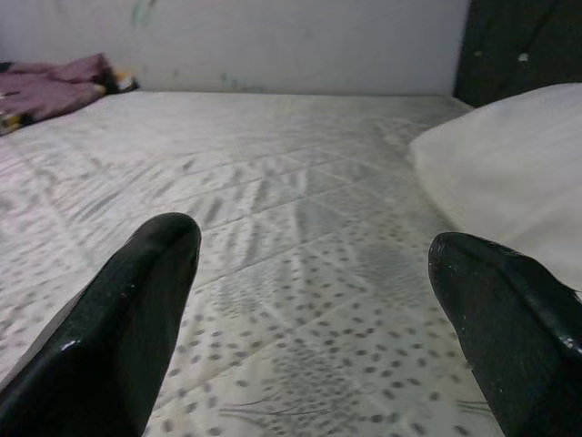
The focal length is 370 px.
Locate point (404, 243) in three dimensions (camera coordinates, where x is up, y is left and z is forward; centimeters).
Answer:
(-3.0, -13.2, 44.4)

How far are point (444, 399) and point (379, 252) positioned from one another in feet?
0.620

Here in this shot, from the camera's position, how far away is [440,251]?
100mm

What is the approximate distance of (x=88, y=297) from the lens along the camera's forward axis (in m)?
0.063

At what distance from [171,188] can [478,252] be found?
1.833 ft

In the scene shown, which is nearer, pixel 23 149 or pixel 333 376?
pixel 333 376

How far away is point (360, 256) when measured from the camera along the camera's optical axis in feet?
1.364

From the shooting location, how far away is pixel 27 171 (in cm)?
64.7

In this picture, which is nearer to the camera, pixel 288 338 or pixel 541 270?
pixel 541 270

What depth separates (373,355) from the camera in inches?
11.33

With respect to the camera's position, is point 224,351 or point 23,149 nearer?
point 224,351

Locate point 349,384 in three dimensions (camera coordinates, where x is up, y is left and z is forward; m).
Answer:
(-0.118, -0.040, 0.263)

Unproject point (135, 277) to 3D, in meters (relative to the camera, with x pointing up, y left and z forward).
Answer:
(-0.011, 0.029, 0.068)

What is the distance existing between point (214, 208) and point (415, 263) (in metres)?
0.277

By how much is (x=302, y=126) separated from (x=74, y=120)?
61.6 centimetres

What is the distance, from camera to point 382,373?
0.893 ft

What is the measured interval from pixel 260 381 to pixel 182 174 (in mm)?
451

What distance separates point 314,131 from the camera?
0.909m

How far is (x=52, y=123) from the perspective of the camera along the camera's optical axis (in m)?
0.966

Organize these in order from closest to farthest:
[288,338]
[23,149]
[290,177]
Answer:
[288,338], [290,177], [23,149]

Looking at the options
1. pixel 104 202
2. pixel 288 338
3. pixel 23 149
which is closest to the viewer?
pixel 288 338

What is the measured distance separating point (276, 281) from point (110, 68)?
51.89 inches

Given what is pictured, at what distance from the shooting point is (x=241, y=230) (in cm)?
46.4
